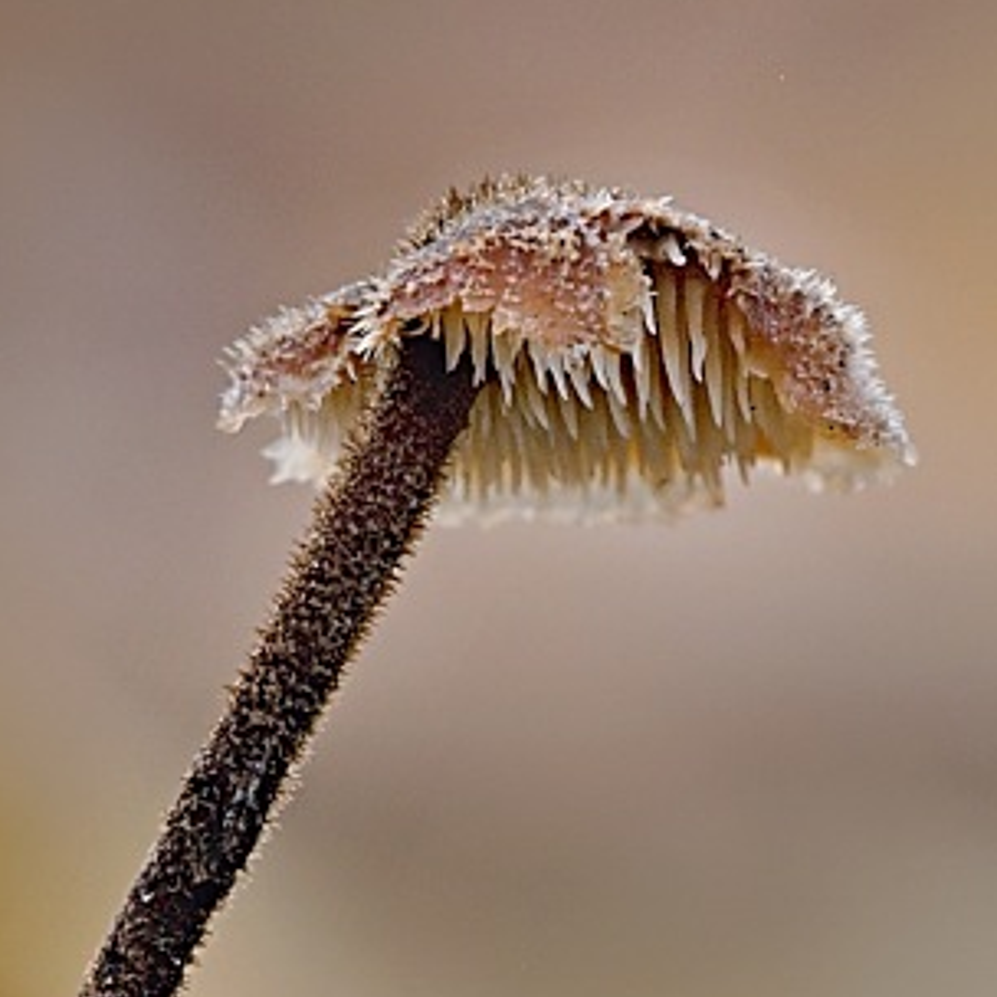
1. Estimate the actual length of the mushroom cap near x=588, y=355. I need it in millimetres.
About 16 mm.
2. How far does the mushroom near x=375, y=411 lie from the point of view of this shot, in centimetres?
I'd estimate 8.9 cm.
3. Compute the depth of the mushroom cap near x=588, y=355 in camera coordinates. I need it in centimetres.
It's roughly 8.9 cm from the lens.
